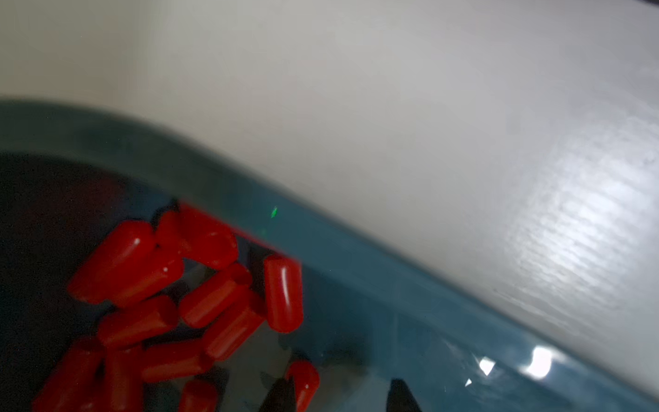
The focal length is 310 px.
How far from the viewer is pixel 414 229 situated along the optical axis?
10.2 centimetres

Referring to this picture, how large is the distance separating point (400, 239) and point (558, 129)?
0.058 metres

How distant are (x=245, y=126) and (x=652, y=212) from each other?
13.3cm

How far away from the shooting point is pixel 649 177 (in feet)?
0.309

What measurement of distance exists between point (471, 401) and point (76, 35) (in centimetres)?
17.4

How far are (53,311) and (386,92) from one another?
0.127 metres

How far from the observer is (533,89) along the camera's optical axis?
9.4cm

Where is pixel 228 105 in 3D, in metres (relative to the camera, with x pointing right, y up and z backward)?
(-0.032, 0.030, -0.102)

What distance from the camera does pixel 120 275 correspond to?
0.095 metres

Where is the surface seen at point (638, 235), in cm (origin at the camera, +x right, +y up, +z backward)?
(10.0, -0.9, -9.6)

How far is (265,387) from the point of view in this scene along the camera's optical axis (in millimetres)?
112

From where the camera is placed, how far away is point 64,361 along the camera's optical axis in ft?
0.333

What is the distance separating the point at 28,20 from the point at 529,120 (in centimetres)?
16.0

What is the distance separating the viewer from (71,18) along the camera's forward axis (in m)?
0.103

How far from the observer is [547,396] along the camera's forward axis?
0.104 m

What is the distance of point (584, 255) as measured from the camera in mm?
98

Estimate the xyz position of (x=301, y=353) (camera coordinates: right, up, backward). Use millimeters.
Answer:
(-10, -49, -109)
